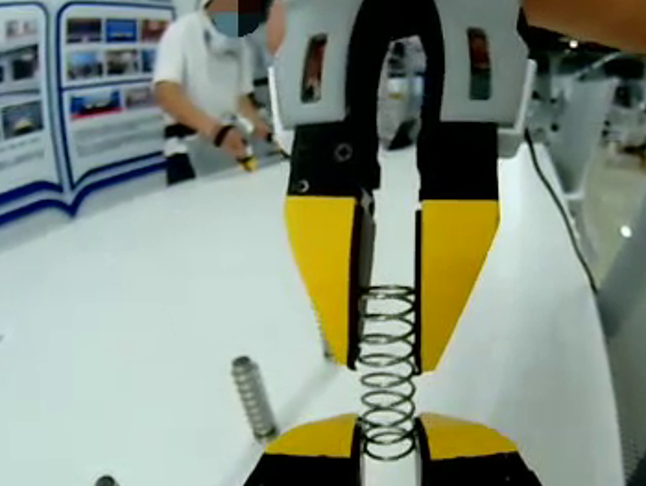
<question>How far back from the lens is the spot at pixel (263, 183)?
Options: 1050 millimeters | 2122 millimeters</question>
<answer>1050 millimeters</answer>
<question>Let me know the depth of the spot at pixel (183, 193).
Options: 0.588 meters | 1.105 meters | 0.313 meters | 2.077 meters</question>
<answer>1.105 meters</answer>
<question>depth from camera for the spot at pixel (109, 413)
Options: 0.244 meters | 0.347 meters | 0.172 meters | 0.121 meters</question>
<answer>0.244 meters</answer>
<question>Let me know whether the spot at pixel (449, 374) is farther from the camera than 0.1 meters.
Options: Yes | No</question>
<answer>Yes</answer>
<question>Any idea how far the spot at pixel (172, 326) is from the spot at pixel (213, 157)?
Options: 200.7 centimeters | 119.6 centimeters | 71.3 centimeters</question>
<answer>119.6 centimeters</answer>
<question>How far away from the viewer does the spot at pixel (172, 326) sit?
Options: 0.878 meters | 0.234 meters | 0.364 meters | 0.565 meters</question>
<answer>0.364 meters</answer>
